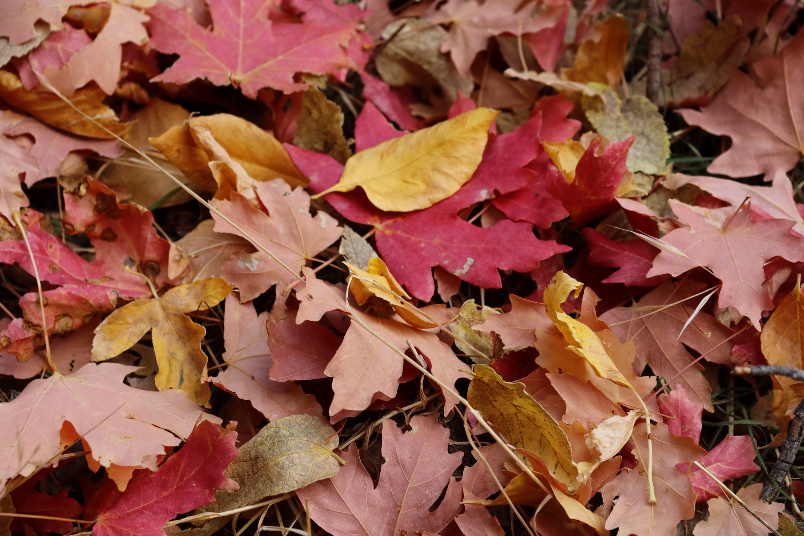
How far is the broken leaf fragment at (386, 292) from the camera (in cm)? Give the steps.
Endpoints: (343, 262), (438, 325)
True size ~ 3.7 cm
Size in pixels = sqrt((438 - 343)**2 + (325 - 262)**2) = 114 px
Focal length ~ 1910 px
Depth = focal length * true size / size in pixels = 1910 * 3.7 / 114 = 62.0 cm
